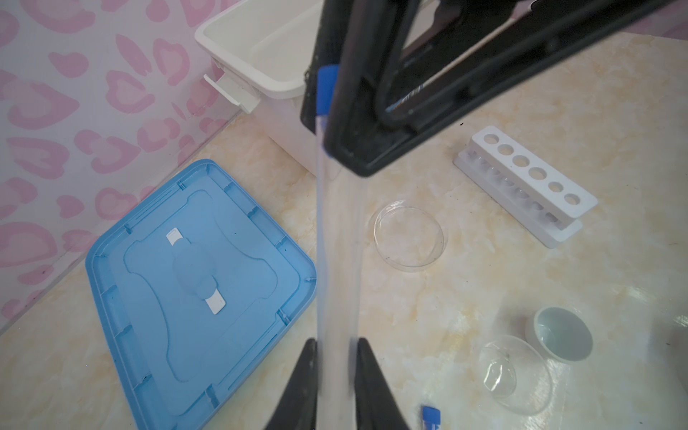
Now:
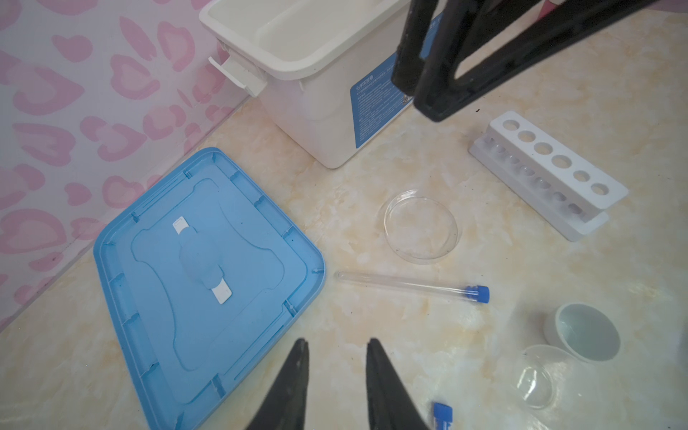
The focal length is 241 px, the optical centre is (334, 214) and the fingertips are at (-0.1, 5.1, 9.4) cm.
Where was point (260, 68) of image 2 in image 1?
[253, 86]
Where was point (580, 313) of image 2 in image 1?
[557, 315]
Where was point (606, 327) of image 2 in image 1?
[581, 329]
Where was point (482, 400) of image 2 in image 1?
[468, 402]
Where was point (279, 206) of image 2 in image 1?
[272, 217]
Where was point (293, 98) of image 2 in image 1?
[285, 114]
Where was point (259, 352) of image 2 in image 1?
[253, 361]
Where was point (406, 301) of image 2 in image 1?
[395, 308]
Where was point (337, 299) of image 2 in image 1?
[328, 307]
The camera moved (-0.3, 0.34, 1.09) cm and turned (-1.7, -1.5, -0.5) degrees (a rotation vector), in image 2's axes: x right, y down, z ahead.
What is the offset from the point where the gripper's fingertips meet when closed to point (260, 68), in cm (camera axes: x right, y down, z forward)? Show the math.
Same point in image 1: (253, 86)
Lens distortion: small
With the camera's turn undone = (253, 86) rotated by (1.7, 1.5, 0.5) degrees = (260, 77)
Parallax in y = 77 - 68 = 9 px, too small to triangulate
Depth ~ 25.6 cm
Right of the camera ~ -7.9 cm
Down from the camera ~ -14.5 cm
From the fingertips = (right, down, depth) - fingertips = (-7.9, -14.5, 25.6) - (-0.1, 5.1, 9.4) = (-7.8, -19.6, 16.2) cm
If I closed now, would that point be between the fingertips? no
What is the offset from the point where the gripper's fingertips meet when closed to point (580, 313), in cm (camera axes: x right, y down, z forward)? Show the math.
Same point in image 1: (557, 315)
Lens distortion: small
With the camera's turn undone = (557, 315) rotated by (1.7, 1.5, 0.5) degrees = (565, 311)
Parallax in x = 565 - 580 = -15 px
Pixels from centre = 565 - 334 = 231 px
Depth = (focal length * move right - pixels from centre * move ahead) / parallax = (241 * (-0.3) - 231 * 1.09) / (-15) = (-72.3 - 251.79) / (-15) = -324.09 / (-15) = 21.6 cm
Right of the camera ~ 22.2 cm
Down from the camera ~ 8.3 cm
From the fingertips = (right, down, depth) - fingertips = (22.2, 8.3, 21.6) - (-0.1, 5.1, 9.4) = (22.3, 3.2, 12.2) cm
If I closed now, would that point be between the fingertips? no
